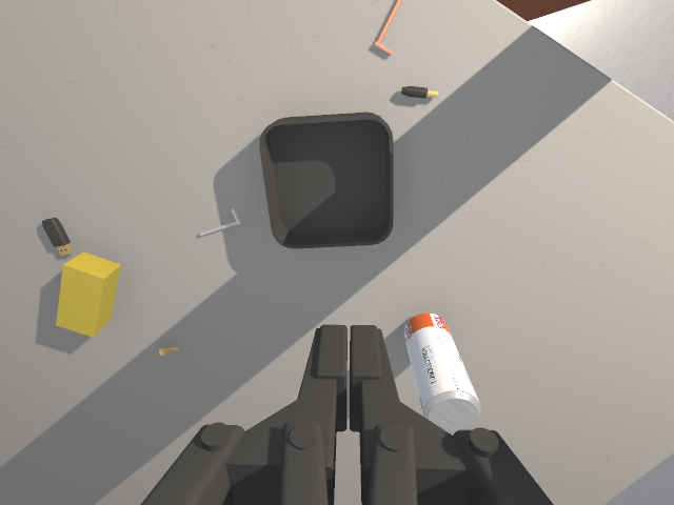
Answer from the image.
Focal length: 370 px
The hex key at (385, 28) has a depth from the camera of 13 in.
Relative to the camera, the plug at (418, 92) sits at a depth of 14 in.
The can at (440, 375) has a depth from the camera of 14 in.
